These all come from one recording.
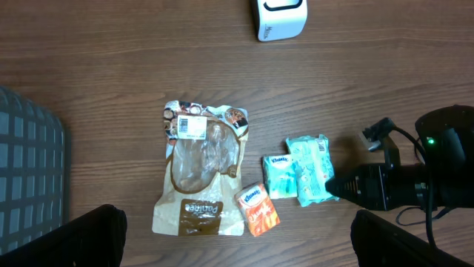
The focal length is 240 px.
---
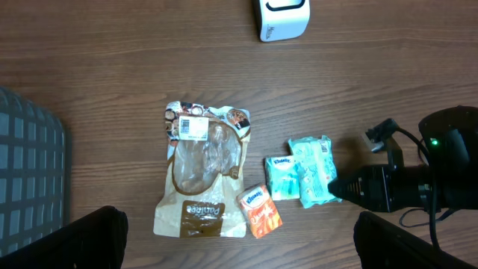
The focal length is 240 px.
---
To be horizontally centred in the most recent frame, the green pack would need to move left.
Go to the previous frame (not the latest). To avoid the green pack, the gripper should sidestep left.
